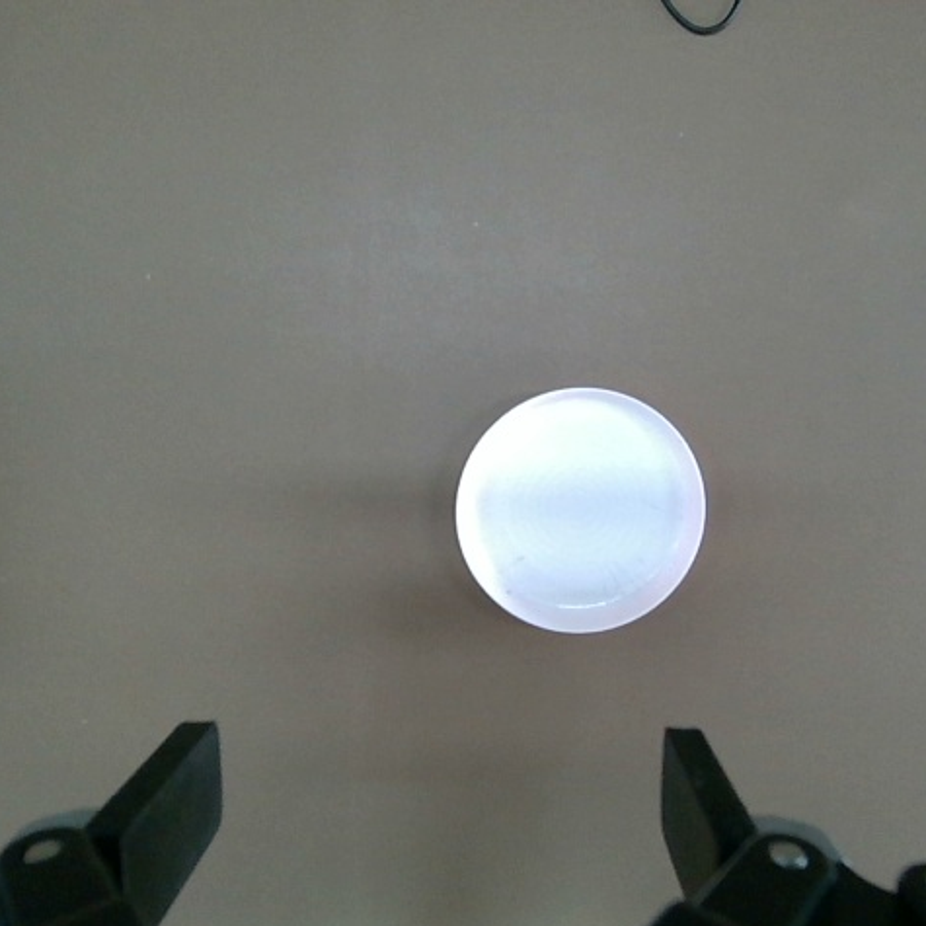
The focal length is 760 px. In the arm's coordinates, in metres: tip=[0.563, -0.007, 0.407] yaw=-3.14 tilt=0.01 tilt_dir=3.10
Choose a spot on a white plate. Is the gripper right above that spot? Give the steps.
White plate: at (581, 492)
Going straight down, the gripper lands at: (472, 489)
Offset right in the picture ≈ 0.082 m
Offset up in the picture ≈ -0.004 m
Picture right, in the arm's axes = (cos(yaw), sin(yaw)) = (cos(-3.14), sin(-3.14)) = (-1.000, -0.002)
Picture up, in the arm's axes = (-sin(yaw), cos(yaw)) = (0.002, -1.000)
Move = offset right × picture right + offset up × picture up = 0.082 × (-1.000, -0.002) + (-0.004) × (0.002, -1.000) = (-0.082, 0.004) m
Target = tip + move = (0.563, -0.007) + (-0.082, 0.004) = (0.481, -0.003) m
Distance to move = √((-0.082)² + 0.004²) = 0.082 m
Lined up (within 0.02 m)? 0.082 ≥ 0.02, so no
